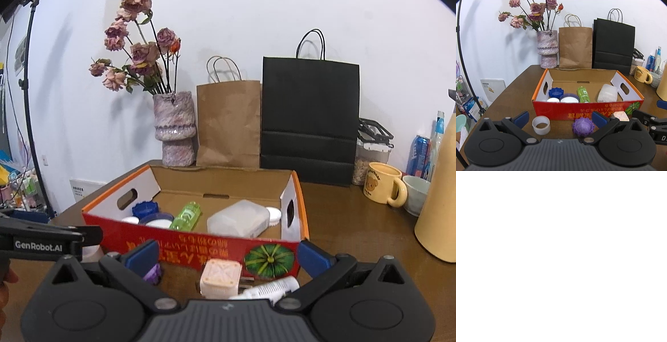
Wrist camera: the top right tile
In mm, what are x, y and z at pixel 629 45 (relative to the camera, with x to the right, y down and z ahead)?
(415, -256, 447)

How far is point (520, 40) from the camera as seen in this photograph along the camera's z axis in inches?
25.56

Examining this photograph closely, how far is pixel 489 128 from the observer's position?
7.0cm

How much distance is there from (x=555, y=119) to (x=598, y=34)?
48.9 centimetres

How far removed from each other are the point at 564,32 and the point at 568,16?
12.5 centimetres

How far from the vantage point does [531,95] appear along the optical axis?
1.235ft

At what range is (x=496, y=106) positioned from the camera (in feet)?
1.041

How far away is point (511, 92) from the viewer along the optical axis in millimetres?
398

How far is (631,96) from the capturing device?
28.8 cm

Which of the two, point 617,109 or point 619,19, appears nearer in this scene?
point 617,109

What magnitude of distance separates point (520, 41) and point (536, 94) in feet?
1.945

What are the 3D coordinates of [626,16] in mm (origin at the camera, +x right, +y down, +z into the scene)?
(461, -500, 432)

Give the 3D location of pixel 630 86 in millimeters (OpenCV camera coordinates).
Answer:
(262, -5, 304)

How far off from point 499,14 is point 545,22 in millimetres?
315

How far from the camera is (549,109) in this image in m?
0.244

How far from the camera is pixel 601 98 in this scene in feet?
0.994

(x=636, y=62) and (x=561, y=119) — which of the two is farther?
(x=636, y=62)

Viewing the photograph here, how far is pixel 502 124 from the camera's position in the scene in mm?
80

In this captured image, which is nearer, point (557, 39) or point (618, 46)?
point (618, 46)

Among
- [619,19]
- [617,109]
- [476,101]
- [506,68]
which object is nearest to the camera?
[617,109]

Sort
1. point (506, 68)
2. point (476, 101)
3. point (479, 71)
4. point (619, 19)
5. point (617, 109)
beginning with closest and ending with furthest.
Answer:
point (617, 109)
point (619, 19)
point (476, 101)
point (506, 68)
point (479, 71)

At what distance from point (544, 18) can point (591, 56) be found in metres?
0.409

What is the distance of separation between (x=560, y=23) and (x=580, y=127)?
62.4cm
